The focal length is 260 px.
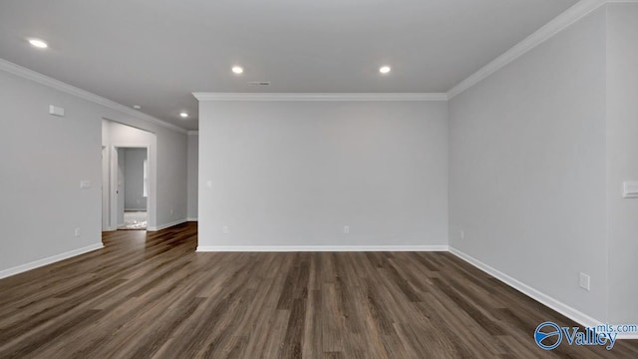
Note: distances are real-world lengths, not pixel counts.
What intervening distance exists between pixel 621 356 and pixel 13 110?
664 centimetres

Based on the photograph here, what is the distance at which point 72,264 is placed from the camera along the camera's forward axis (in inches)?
146

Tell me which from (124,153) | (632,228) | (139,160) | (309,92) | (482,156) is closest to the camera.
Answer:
(632,228)

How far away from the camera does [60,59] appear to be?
314 cm

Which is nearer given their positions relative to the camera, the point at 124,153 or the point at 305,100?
the point at 305,100

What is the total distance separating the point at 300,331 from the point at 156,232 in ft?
18.0

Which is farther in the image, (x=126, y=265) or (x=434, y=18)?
(x=126, y=265)

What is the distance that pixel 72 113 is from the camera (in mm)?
4152

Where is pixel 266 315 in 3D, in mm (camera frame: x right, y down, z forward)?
(-470, 1223, 2322)

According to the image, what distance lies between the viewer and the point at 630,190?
6.57ft

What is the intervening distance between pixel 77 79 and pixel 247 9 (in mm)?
3301

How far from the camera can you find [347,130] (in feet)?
14.8

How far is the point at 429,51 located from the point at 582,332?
2966 millimetres

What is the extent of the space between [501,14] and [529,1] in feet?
0.66

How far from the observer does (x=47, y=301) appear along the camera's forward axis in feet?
8.54

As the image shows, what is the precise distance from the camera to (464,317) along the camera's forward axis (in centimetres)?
230

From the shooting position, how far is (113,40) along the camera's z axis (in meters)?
2.71

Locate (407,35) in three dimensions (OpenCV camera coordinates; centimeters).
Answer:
(90, -146, 263)

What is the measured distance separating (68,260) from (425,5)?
223 inches

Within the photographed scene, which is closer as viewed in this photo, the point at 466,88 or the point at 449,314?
the point at 449,314

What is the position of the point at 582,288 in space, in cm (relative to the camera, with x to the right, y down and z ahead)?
(223, 92, 218)

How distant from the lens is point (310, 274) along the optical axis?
3.34 metres

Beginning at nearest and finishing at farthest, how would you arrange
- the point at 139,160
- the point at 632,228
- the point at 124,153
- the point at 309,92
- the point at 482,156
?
the point at 632,228 → the point at 482,156 → the point at 309,92 → the point at 124,153 → the point at 139,160
